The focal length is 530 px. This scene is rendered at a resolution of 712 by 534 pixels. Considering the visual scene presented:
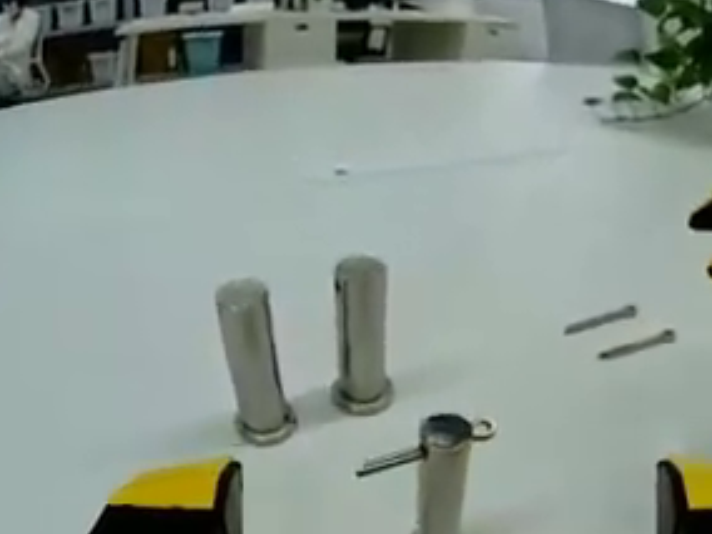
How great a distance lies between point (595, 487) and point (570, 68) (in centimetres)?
118.4

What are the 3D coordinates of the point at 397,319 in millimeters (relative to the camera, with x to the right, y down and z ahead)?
(21, 27, 276)

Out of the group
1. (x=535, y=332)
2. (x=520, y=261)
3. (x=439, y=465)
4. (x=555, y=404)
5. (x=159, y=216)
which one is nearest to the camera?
(x=439, y=465)

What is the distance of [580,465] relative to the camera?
185mm

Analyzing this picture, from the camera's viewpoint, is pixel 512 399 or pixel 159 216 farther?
pixel 159 216

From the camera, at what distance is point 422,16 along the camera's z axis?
298.5 centimetres

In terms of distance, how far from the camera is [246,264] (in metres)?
0.33

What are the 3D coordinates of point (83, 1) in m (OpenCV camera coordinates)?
(-2.615, -2.351, 4.007)

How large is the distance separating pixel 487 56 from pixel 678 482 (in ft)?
10.73

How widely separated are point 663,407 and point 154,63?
4949mm

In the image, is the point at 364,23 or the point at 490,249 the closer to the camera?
the point at 490,249

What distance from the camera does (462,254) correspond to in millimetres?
336

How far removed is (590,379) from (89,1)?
5.23m

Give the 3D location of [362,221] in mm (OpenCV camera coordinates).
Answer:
(4, -32, 376)

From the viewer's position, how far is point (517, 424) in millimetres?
207

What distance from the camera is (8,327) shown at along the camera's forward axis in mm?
261

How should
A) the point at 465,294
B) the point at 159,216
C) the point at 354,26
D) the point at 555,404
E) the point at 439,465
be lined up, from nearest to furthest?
1. the point at 439,465
2. the point at 555,404
3. the point at 465,294
4. the point at 159,216
5. the point at 354,26

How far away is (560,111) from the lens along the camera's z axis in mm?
709

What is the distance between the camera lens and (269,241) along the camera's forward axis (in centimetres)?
35.0

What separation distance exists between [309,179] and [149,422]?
285 millimetres

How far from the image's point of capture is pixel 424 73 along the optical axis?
94.2 centimetres

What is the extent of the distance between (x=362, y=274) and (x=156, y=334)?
13.2cm

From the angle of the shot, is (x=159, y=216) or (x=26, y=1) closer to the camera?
(x=159, y=216)
